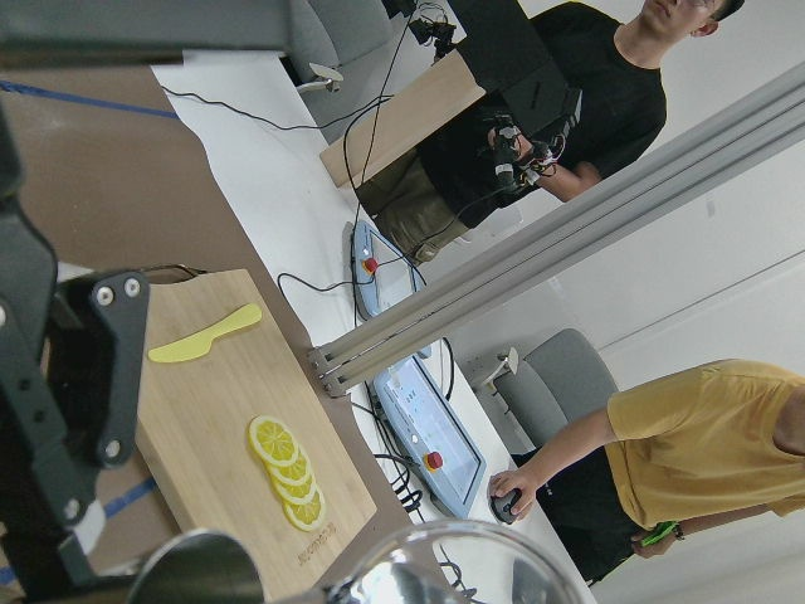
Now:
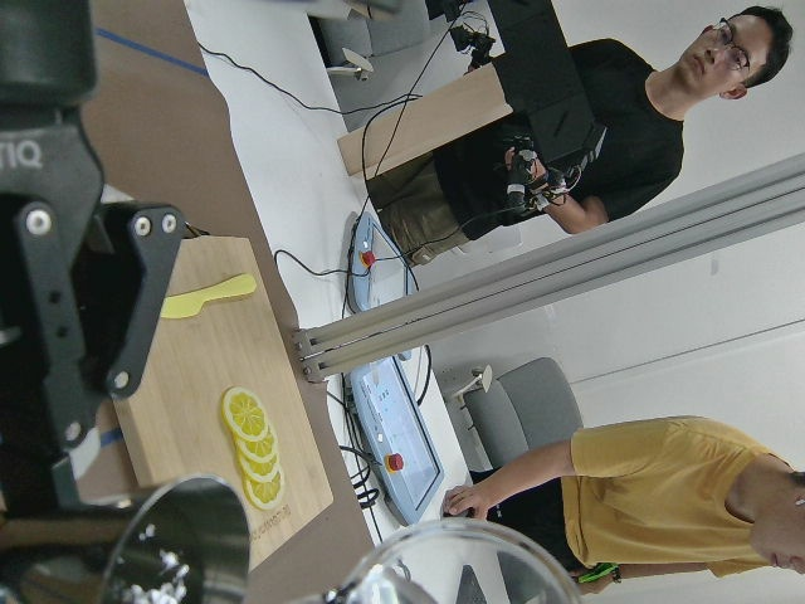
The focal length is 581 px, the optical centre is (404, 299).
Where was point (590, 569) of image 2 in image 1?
[651, 531]
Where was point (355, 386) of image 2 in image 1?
[380, 393]
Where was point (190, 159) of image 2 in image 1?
[175, 202]
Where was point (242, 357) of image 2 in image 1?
[260, 386]
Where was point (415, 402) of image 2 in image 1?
[444, 397]
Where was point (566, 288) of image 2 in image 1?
[566, 258]
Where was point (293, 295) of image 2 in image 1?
[301, 315]
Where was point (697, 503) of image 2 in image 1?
[745, 446]
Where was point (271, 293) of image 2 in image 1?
[278, 318]
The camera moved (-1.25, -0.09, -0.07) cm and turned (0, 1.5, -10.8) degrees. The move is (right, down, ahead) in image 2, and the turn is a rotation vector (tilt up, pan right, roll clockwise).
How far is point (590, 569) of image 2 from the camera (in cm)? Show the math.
In image 1: (651, 531)
Lens distortion: small
Without the rotation = (651, 531) rotated by (0, -1.5, 10.8) degrees = (586, 569)
Disparity in x = 586 - 590 = -4 px, too small to triangulate
Depth by eye ≈ 163.2 cm
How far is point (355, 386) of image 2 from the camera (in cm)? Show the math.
In image 1: (380, 393)
Lens distortion: small
Without the rotation = (380, 393) rotated by (0, -1.5, 10.8) degrees = (348, 386)
Disparity in x = 348 - 355 = -7 px, too small to triangulate
Depth by eye ≈ 100.9 cm
